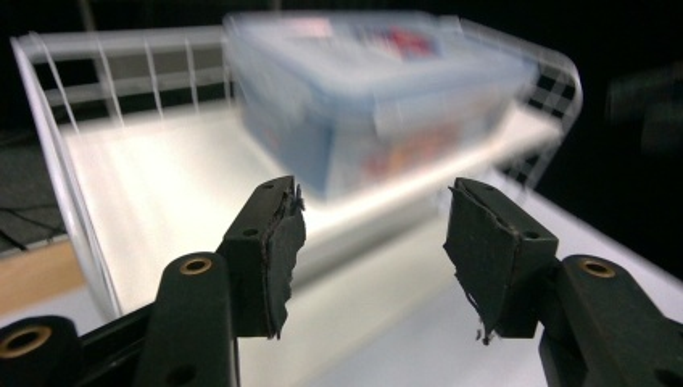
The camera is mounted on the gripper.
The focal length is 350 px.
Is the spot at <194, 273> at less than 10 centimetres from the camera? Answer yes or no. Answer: yes
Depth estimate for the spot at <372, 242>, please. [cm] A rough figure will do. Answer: The camera is 44 centimetres from the spot at <372, 242>.
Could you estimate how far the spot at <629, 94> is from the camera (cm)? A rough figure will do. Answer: Approximately 24 centimetres.
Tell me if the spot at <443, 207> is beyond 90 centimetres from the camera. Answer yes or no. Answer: no
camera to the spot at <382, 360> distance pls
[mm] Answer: Roughly 337 millimetres from the viewpoint.
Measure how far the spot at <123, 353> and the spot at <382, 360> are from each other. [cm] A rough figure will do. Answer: Somewhere around 32 centimetres.
